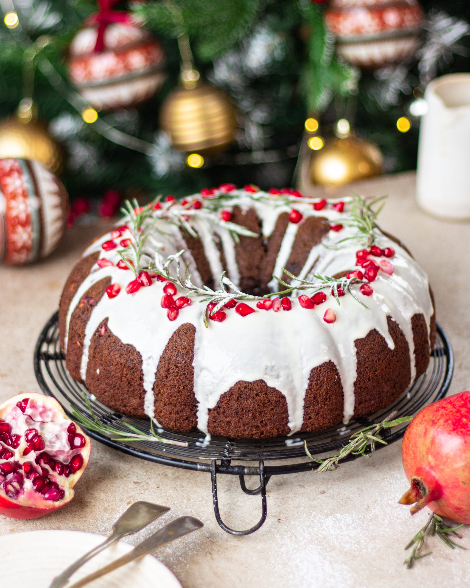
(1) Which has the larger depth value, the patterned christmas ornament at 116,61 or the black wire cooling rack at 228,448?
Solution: The patterned christmas ornament.
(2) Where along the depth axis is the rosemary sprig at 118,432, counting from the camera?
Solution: About 0.539 metres.
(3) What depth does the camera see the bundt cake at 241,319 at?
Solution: About 0.554 metres.
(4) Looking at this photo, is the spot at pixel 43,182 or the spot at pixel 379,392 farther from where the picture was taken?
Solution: The spot at pixel 43,182.
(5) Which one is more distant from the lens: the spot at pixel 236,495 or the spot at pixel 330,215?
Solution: The spot at pixel 330,215.
